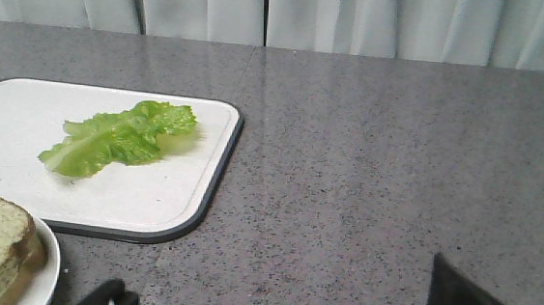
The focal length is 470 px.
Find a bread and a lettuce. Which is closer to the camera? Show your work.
Bread: pixel (5, 251), depth: about 31.0 cm
Lettuce: pixel (127, 137), depth: about 46.7 cm
Comparison: 31.0 < 46.7
Closer: bread
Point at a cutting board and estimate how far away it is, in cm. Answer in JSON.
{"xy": [153, 203], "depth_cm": 41.1}
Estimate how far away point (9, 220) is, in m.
0.334
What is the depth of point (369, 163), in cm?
48.6
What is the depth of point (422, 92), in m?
0.632
